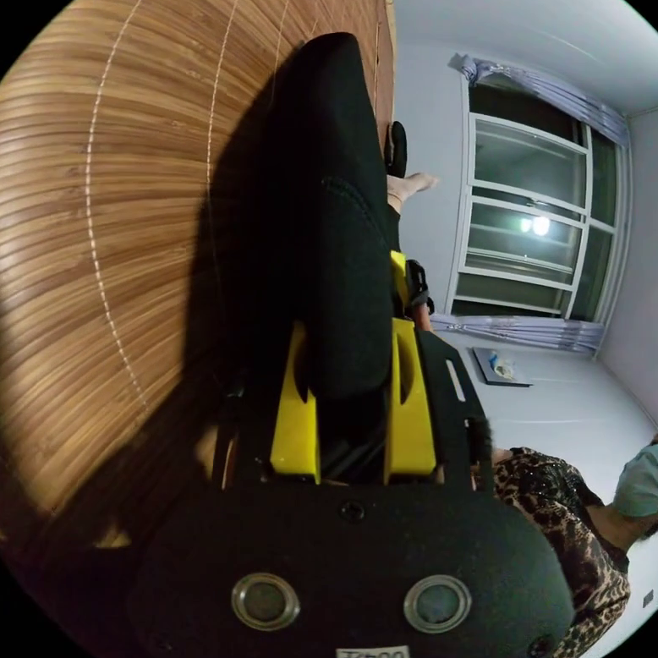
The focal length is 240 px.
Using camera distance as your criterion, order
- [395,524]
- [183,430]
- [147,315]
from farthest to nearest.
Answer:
[183,430] → [147,315] → [395,524]

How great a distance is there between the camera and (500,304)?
2426 millimetres

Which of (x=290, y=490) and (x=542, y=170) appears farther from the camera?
(x=542, y=170)

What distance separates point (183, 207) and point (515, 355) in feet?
10.11

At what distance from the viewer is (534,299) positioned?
2.28m

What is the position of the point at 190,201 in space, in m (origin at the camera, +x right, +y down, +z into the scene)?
(-0.084, -0.074, 0.118)

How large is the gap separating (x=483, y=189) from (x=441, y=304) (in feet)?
4.54

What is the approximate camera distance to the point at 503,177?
1.79m

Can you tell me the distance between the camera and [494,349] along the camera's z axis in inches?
92.29

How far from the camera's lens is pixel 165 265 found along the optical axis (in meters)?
0.11

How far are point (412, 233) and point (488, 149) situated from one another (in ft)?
4.38

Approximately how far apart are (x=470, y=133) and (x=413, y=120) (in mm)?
600

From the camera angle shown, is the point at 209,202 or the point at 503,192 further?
the point at 503,192

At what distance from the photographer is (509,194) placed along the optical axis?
6.053 feet

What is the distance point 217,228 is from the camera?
0.477 ft

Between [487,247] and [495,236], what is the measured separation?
15.9 cm

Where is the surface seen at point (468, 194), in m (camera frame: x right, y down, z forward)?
(1.390, -1.368, 1.911)

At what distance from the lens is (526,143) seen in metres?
1.52

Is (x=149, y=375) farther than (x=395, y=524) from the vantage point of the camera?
Yes

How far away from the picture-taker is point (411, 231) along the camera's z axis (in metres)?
2.20

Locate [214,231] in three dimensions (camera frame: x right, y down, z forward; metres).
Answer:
(-0.078, -0.065, 0.144)

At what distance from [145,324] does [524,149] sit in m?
3.31

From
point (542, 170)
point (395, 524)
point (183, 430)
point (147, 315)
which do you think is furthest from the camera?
point (542, 170)
